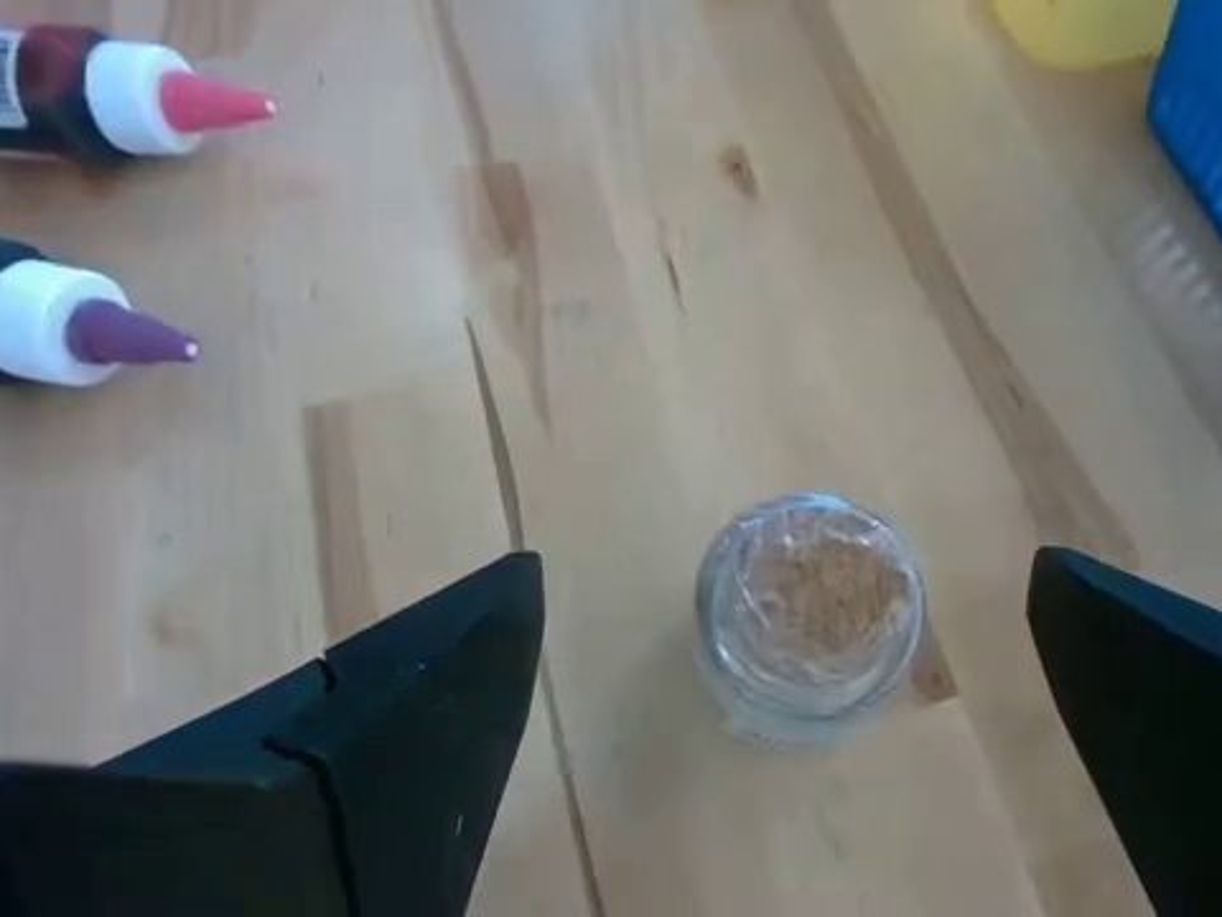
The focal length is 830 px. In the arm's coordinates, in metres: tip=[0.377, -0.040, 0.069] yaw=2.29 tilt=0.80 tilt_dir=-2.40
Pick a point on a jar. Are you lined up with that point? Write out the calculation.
Jar: at (810, 589)
Going straight down, the gripper lands at: (797, 632)
Error right in the picture ≈ 0.002 m
Error up in the picture ≈ 0.006 m
Picture right, in the arm's axes = (cos(yaw), sin(yaw)) = (cos(2.29), sin(2.29)) = (-0.659, 0.752)
Picture up, in the arm's axes = (-sin(yaw), cos(yaw)) = (-0.752, -0.659)
Move = error right * picture right + error up * picture up = 0.002 * (-0.659, 0.752) + 0.006 * (-0.752, -0.659) = (-0.006, -0.002) m
New position = tip + move = (0.377, -0.040) + (-0.006, -0.002) = (0.371, -0.042) m
Length of the move = sqrt((-0.006)^2 + (-0.002)^2) = 0.006 m
Lined up (within 0.02 m)? 0.006 < 0.02, so yes
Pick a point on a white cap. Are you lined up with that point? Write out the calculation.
White cap: at (34, 294)
Going straight down, the gripper lands at: (797, 632)
Error right in the picture ≈ -0.167 m
Error up in the picture ≈ 0.078 m
Picture right, in the arm's axes = (cos(yaw), sin(yaw)) = (cos(2.29), sin(2.29)) = (-0.659, 0.752)
Picture up, in the arm's axes = (-sin(yaw), cos(yaw)) = (-0.752, -0.659)
Move = error right * picture right + error up * picture up = -0.167 * (-0.659, 0.752) + 0.078 * (-0.752, -0.659) = (0.051, -0.177) m
New position = tip + move = (0.377, -0.040) + (0.051, -0.177) = (0.428, -0.217) m
Length of the move = sqrt(0.051^2 + (-0.177)^2) = 0.184 m
Lined up (within 0.02 m)? 0.184 >= 0.02, so no
